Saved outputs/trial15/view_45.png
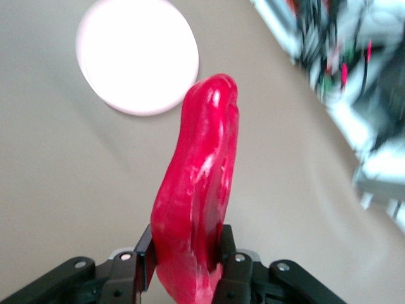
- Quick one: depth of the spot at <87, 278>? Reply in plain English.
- Looking through the camera, the spot at <87, 278> is about 0.105 metres away.
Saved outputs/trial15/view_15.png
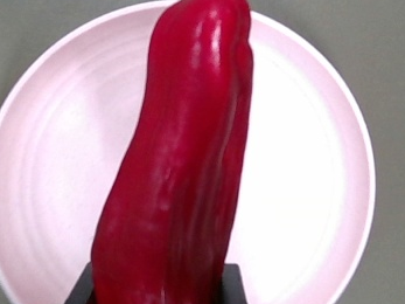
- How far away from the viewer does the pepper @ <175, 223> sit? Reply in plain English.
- The estimated depth of the pepper @ <175, 223> from the camera is 0.120 metres.
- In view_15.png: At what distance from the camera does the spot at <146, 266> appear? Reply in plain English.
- The distance between the lens and the spot at <146, 266> is 0.124 metres.
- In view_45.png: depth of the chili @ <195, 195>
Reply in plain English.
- Relative to the camera, the chili @ <195, 195> sits at a depth of 0.114 metres.
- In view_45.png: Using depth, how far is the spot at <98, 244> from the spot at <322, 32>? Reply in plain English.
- The direct distance between the spot at <98, 244> and the spot at <322, 32> works out to 0.582 metres.
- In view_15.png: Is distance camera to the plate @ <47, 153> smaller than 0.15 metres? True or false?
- False.
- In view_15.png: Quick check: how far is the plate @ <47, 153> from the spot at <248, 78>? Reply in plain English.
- A straight line from the plate @ <47, 153> to the spot at <248, 78> would be 0.144 metres long.
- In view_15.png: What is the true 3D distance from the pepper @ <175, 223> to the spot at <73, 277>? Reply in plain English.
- The distance from the pepper @ <175, 223> to the spot at <73, 277> is 0.150 metres.
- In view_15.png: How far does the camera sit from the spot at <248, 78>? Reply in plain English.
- The spot at <248, 78> has a depth from the camera of 0.124 metres.
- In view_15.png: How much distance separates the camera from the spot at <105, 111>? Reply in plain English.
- The distance between the lens and the spot at <105, 111> is 0.233 metres.
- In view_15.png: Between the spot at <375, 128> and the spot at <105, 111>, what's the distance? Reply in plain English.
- As the crow flies, the spot at <375, 128> to the spot at <105, 111> is 0.152 metres.
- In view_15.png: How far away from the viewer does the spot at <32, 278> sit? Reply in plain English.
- The spot at <32, 278> lies at roughly 0.238 metres from the camera.
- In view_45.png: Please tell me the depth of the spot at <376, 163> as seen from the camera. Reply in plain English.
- The estimated depth of the spot at <376, 163> from the camera is 0.511 metres.
